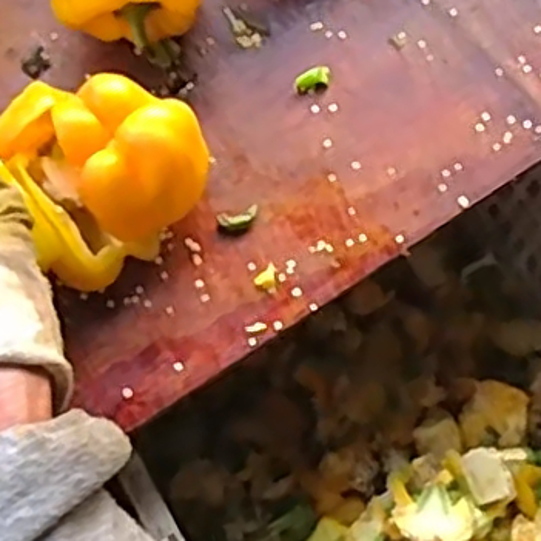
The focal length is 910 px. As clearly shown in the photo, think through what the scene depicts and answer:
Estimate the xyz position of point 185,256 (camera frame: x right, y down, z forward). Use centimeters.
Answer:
(-4.9, -0.8, 52.2)

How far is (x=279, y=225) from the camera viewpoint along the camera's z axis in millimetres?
530

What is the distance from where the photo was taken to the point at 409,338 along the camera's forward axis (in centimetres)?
75.3

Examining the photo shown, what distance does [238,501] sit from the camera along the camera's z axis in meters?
0.648

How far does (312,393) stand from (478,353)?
0.142m

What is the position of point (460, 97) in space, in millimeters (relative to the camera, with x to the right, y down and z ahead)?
(115, -105, 557)

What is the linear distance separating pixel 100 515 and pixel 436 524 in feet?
0.934

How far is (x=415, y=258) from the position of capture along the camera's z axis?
779 millimetres

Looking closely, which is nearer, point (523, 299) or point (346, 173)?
point (346, 173)

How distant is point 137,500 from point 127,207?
6.93 inches

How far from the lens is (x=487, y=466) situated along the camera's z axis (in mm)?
606

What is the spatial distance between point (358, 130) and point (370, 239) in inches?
2.81

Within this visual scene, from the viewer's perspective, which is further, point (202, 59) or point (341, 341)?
point (341, 341)

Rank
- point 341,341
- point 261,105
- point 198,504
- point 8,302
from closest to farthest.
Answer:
1. point 8,302
2. point 261,105
3. point 198,504
4. point 341,341

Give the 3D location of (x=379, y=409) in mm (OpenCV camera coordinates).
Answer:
(80, 102, 695)

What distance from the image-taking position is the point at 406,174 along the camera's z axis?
0.544 m

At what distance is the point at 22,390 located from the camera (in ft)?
1.166

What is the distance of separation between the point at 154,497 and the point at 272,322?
4.91 inches

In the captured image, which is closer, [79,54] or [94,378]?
[94,378]

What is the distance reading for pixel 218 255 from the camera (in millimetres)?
523

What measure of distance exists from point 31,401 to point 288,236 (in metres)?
0.214

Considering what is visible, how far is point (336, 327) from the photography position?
2.434 feet

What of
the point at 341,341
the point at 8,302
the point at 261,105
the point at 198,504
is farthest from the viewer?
the point at 341,341
